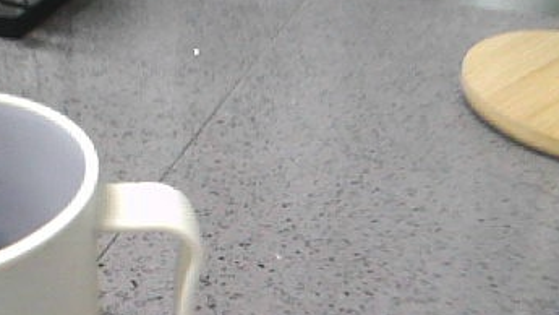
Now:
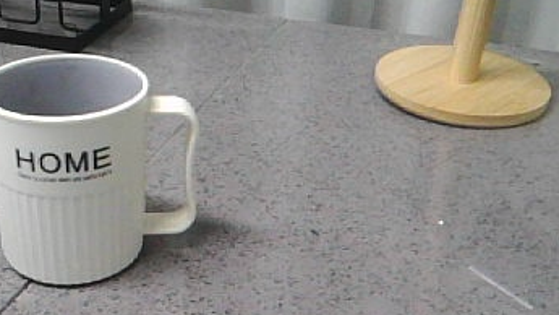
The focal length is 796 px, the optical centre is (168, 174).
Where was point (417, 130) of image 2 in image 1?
[539, 175]
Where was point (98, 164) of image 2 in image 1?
out of view
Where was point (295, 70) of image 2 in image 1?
[336, 67]
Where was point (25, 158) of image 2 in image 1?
out of view
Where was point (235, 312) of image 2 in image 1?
out of view
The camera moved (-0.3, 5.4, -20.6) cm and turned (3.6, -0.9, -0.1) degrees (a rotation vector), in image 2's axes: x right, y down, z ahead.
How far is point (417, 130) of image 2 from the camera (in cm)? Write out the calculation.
In image 1: (539, 175)
Lens distortion: small
Without the rotation = (539, 175) rotated by (-3.6, 0.9, 0.1) degrees = (555, 226)
Parallax in x = 555 - 417 = 138 px
Pixels from centre = 555 - 168 = 387 px
Depth = (focal length * move right - pixels from centre * move ahead) / parallax = (796 * (-0.3) - 387 * (-20.6)) / 138 = (-238.8 - (-7972.2)) / 138 = 7733.4 / 138 = 56.0 cm
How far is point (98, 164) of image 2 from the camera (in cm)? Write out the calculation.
In image 1: out of view, so can't triangulate
Estimated depth ~ 37.0 cm
